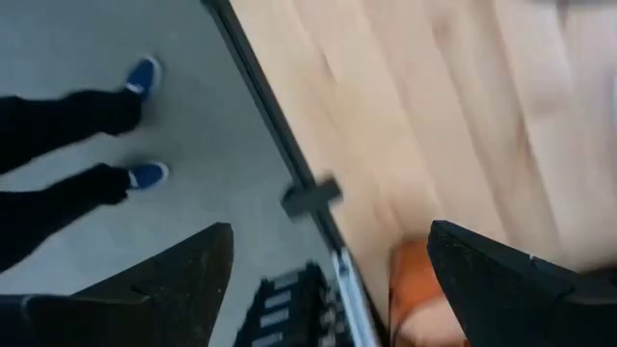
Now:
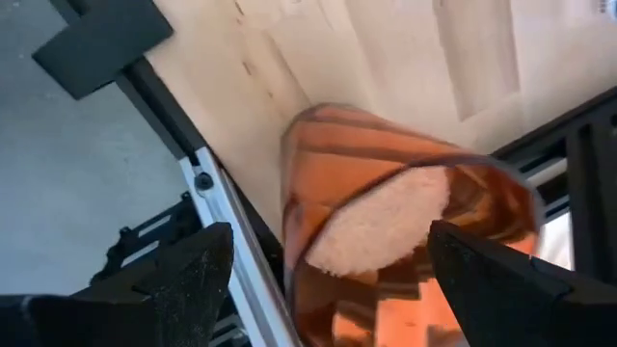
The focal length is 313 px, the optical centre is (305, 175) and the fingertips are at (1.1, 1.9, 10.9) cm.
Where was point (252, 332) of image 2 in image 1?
out of view
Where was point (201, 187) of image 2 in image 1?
[341, 271]
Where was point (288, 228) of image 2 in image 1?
[392, 306]
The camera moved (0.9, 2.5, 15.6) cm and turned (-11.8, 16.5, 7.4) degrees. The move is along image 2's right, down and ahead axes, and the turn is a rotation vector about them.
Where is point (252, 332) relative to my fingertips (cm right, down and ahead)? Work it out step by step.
Same point in image 1: out of view, so can't triangulate
Depth ≈ 15.5 cm
Right of the camera = (x − centre x) × depth ÷ focal length = (252 − 305) × 15.5 ÷ 313 = -2.6 cm
Down from the camera = (y − centre y) × depth ÷ focal length = (332 − 175) × 15.5 ÷ 313 = 7.8 cm
Offset = (right, down, depth) − fingertips = (-2.6, 7.8, 15.5) − (1.1, 1.9, 10.9) = (-3.7, 5.9, 4.6) cm
Would closing now pinch that exact spot? no
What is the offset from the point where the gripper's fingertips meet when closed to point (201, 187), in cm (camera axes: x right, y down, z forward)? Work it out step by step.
Same point in image 1: (341, 271)
Lens distortion: small
Corrected for the turn = (341, 271) rotated by (11.8, -16.5, -7.4) degrees = (258, 204)
Parallax in x = 258 − 201 = 57 px
Pixels from centre = 258 − 305 = -47 px
Depth = (focal length × move right − pixels from centre × move ahead) ÷ parallax = (313 × 0.9 − (-47) × 15.6) ÷ 57 = (281.7 − (-733.2)) ÷ 57 = 1014.9 ÷ 57 = 17.8 cm
Right of the camera = (x − centre x) × depth ÷ focal length = (201 − 305) × 17.8 ÷ 313 = -5.9 cm
Down from the camera = (y − centre y) × depth ÷ focal length = (187 − 175) × 17.8 ÷ 313 = 0.7 cm
Offset = (right, down, depth) − fingertips = (-5.9, 0.7, 17.8) − (1.1, 1.9, 10.9) = (-7.0, -1.2, 6.9) cm
Would closing now pinch that exact spot? no
